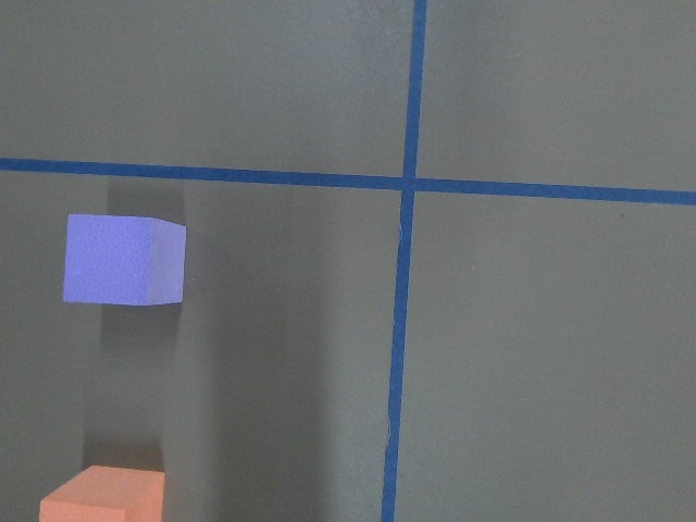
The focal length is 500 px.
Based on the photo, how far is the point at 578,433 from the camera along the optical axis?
1.260ft

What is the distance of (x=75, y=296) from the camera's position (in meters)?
0.34

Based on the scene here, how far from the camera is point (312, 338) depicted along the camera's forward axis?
0.40m

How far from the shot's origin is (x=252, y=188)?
1.316 feet

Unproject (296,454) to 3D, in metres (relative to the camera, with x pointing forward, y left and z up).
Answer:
(0.395, 0.041, -0.154)

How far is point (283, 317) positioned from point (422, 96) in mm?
206

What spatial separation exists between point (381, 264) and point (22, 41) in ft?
1.15

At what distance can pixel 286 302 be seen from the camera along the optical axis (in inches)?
15.66

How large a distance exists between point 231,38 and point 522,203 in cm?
26.7

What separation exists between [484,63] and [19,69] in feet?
1.25

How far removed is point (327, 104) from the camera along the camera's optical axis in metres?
0.40

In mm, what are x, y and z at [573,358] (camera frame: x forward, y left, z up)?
(385, -173, -76)

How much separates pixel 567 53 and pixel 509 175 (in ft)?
0.34

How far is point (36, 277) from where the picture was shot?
16.11 inches

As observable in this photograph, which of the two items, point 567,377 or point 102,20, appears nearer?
point 567,377

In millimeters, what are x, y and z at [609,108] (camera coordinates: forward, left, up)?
(387, -202, 117)

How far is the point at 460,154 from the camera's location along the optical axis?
0.39 meters

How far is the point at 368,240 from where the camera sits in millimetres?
396

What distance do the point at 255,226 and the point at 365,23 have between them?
184mm

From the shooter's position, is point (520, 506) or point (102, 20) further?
point (102, 20)
